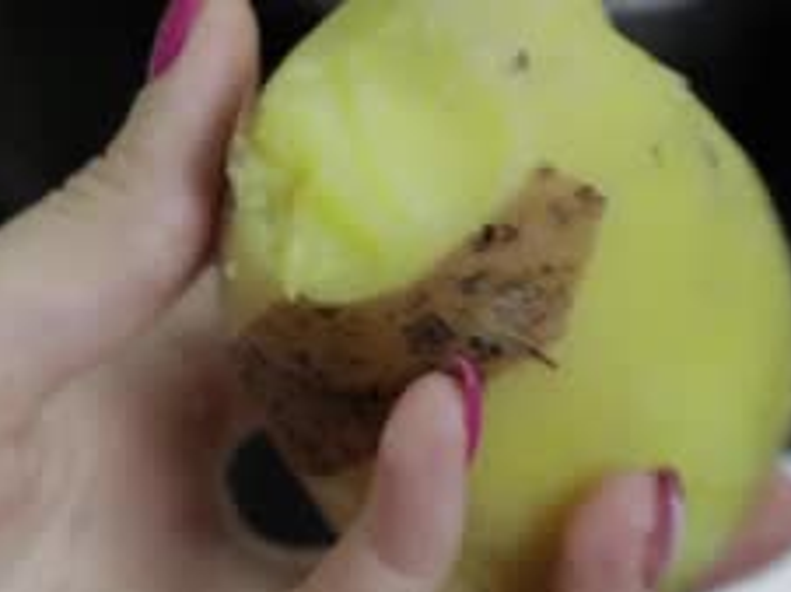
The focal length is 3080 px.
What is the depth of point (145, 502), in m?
0.519
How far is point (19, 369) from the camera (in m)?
0.463
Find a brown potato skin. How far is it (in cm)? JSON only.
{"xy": [421, 327], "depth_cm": 42.9}
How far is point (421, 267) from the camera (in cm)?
42.2
